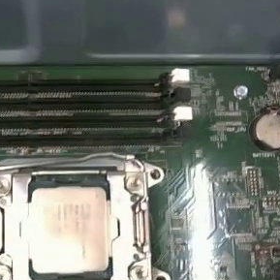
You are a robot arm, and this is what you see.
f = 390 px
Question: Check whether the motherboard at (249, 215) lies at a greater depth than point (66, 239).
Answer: Yes.

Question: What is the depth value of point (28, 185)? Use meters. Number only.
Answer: 0.192

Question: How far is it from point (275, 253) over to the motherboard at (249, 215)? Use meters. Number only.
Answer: 0.025

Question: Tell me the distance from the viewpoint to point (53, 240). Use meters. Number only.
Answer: 0.186

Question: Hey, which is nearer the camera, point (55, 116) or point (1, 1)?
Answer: point (1, 1)

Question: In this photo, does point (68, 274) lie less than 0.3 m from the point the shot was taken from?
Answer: Yes.

